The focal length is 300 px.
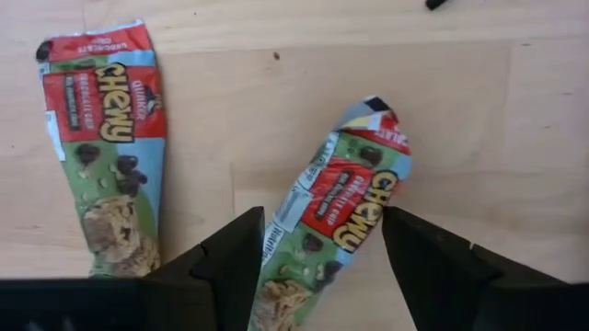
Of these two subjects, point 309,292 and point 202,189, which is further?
point 202,189

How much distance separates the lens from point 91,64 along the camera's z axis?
12.4cm

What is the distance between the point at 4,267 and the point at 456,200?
0.792ft

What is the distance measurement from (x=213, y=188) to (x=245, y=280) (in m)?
0.07

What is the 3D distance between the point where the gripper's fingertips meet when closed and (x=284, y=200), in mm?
16

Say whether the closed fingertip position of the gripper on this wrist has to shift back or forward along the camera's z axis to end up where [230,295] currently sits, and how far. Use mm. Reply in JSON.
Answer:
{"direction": "back", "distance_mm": 41}

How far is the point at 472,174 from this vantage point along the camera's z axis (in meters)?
0.12

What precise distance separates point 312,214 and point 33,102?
15.4 centimetres

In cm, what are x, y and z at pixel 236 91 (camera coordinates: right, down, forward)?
(-2.6, -3.3, 12.9)

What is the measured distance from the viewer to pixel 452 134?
115 mm

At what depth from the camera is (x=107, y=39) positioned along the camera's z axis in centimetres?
12.9

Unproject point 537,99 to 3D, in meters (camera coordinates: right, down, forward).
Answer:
(0.088, -0.025, 0.108)

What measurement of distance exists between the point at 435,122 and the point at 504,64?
3.1 cm

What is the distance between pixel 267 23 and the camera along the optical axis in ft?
0.40

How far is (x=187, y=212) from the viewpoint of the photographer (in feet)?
0.47

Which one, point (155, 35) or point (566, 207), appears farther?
point (155, 35)

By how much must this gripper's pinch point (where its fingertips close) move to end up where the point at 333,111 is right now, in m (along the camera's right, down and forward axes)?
(0.005, -0.042, 0.013)

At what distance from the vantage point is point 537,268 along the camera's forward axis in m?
0.12

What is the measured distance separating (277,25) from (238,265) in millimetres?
96

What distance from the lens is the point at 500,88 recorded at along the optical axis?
0.360ft

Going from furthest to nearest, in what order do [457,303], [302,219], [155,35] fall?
[155,35], [302,219], [457,303]

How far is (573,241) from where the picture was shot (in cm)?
11.2

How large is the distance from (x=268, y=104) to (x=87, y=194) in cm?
8.2

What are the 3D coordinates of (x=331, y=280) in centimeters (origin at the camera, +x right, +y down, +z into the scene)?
(1.3, 4.2, 11.1)

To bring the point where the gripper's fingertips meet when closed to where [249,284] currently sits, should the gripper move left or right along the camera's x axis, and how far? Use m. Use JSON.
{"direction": "left", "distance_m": 0.024}

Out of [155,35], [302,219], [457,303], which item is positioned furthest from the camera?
[155,35]
